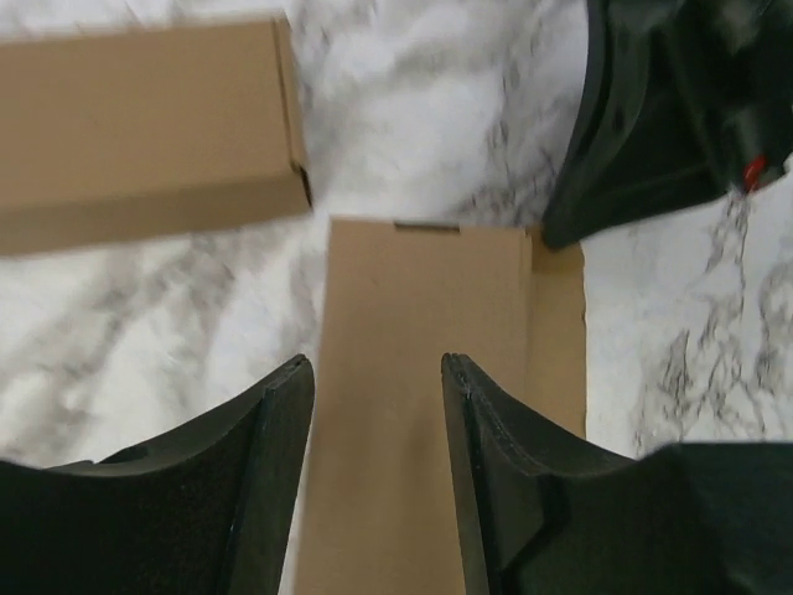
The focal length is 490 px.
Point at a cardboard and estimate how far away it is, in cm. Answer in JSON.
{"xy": [139, 135], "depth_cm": 23.0}
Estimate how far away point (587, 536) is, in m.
0.05
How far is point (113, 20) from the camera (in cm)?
30.1
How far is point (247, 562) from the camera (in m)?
0.08
